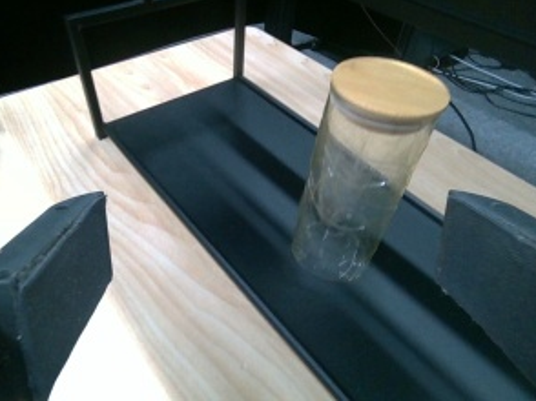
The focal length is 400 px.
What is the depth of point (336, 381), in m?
0.254
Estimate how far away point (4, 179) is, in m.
0.404
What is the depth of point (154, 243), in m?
0.352
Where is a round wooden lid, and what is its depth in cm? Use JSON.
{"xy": [394, 93], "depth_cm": 22.1}
